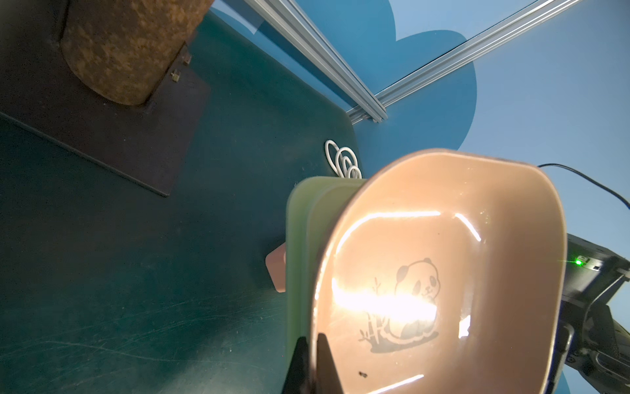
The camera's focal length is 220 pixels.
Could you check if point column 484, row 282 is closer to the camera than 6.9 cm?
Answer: No
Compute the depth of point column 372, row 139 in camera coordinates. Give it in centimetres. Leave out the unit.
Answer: 64.9
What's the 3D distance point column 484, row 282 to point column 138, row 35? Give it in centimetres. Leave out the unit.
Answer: 26.8
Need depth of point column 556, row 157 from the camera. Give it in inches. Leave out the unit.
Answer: 18.2
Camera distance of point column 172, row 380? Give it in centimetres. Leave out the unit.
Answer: 16.7
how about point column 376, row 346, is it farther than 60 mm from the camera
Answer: Yes
